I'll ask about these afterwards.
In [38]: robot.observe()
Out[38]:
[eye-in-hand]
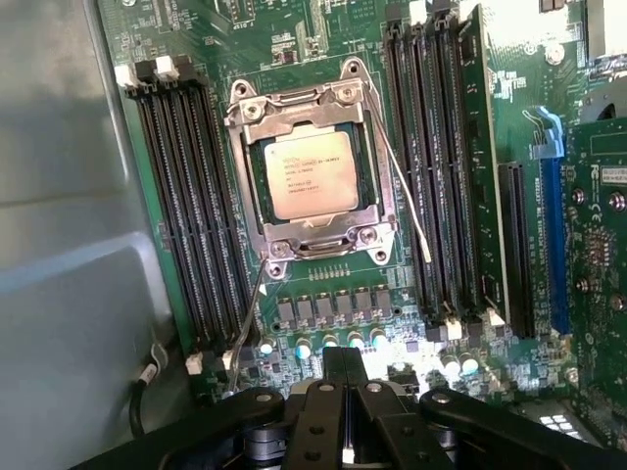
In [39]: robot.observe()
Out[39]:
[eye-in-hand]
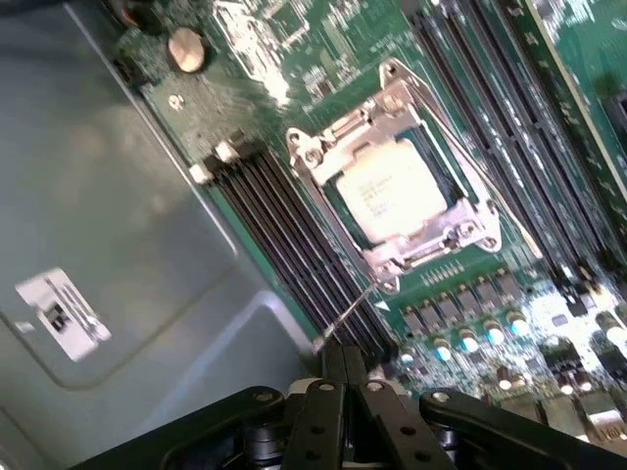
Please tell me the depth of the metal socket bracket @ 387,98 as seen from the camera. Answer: approx. 6.9 inches
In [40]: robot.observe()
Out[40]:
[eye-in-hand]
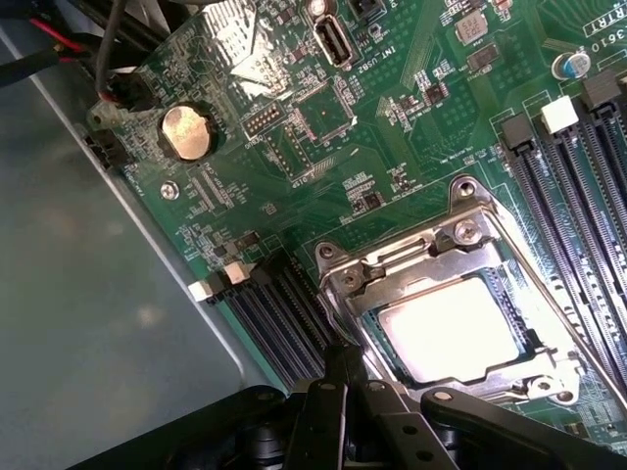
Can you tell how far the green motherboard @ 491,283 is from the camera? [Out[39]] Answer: approx. 7.6 inches
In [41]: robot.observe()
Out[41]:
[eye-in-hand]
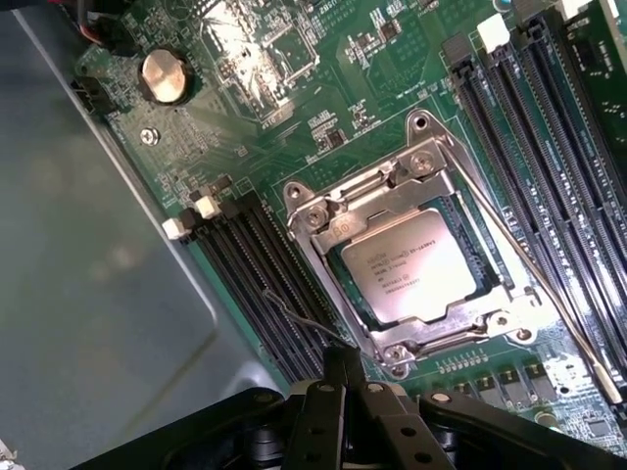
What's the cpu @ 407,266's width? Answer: approx. 1.7 inches
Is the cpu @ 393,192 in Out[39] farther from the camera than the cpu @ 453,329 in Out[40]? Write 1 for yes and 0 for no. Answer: 1
